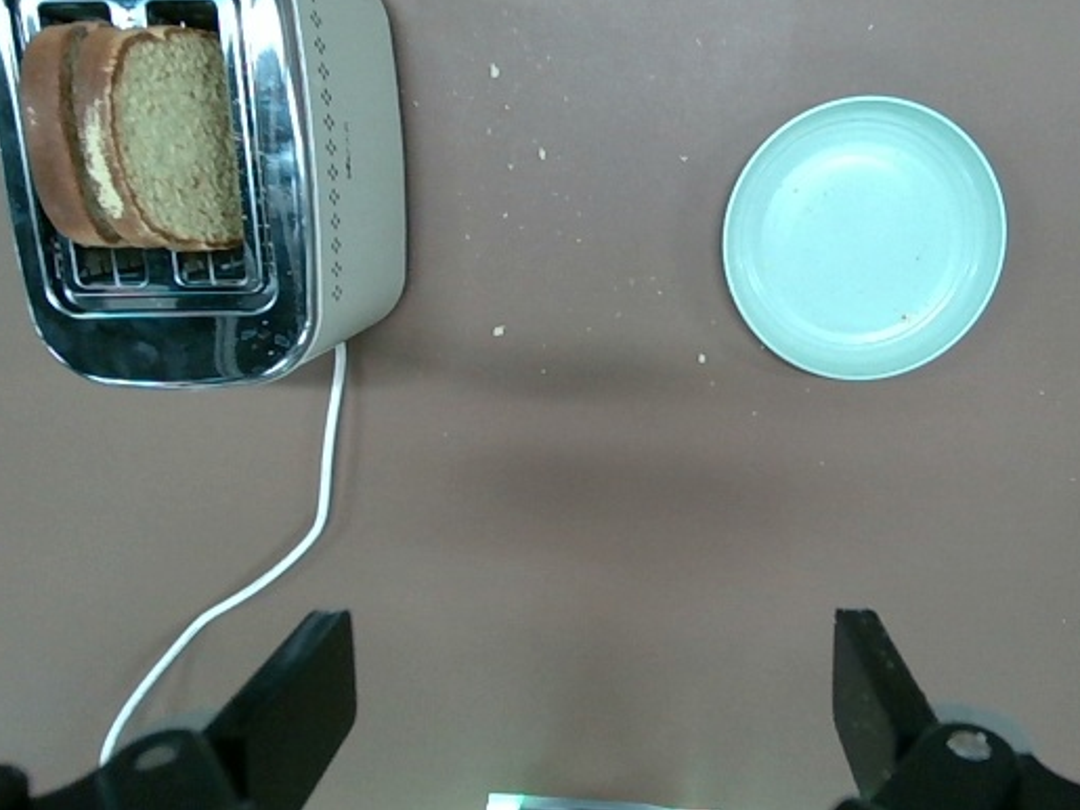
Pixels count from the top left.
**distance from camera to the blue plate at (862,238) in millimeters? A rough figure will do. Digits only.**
580

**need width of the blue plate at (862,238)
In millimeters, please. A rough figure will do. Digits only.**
197

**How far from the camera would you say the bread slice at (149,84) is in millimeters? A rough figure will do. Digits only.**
368

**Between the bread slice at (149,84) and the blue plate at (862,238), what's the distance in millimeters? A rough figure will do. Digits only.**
439

